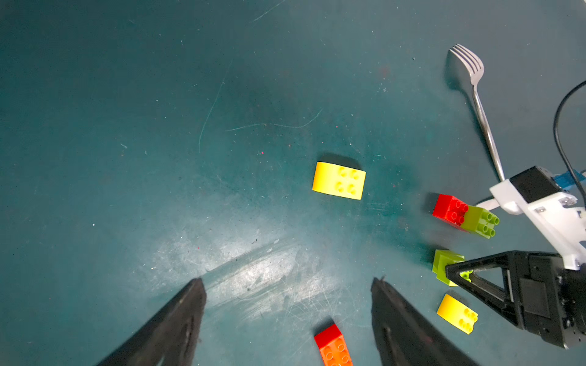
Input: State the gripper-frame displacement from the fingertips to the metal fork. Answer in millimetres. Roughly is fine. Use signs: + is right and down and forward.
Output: (+248, -95, +254)
